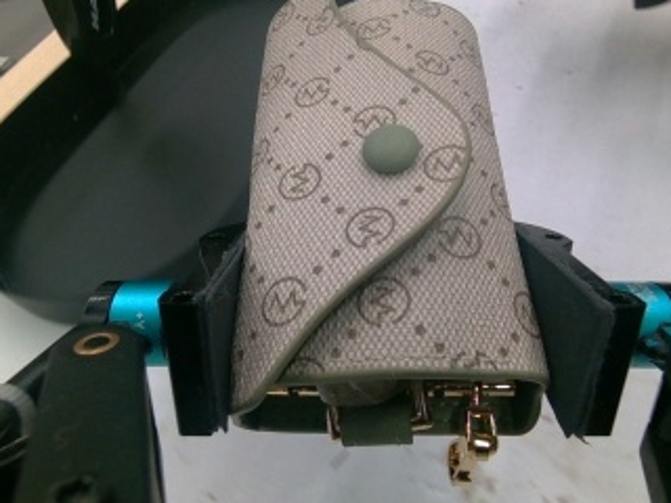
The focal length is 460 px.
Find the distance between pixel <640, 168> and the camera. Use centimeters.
22.9cm

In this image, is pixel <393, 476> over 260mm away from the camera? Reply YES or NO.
NO

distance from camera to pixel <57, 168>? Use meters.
0.268m

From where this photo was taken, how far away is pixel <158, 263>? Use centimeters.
22.7cm

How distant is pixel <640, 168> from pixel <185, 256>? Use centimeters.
22.9cm

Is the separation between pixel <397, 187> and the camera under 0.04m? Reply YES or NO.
NO

